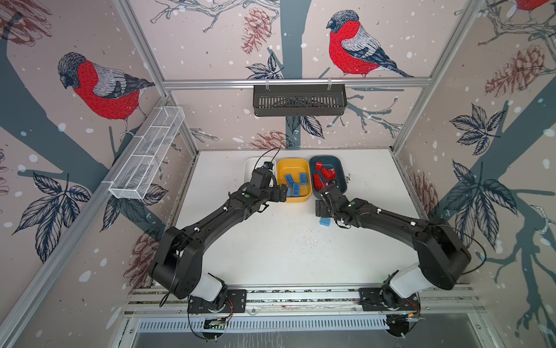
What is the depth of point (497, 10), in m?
0.66
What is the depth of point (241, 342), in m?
0.68
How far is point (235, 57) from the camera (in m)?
0.89
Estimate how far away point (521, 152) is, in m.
0.58
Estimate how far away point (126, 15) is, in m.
0.73
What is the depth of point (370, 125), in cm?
116.3
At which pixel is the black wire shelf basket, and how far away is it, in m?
(283, 100), 1.081 m
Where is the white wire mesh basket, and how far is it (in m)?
(132, 181), 0.707 m
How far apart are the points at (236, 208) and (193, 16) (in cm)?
72.6
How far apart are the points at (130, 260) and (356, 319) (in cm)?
82.7
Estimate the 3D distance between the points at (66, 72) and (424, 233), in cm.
98.1
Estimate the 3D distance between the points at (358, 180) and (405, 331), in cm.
61.8
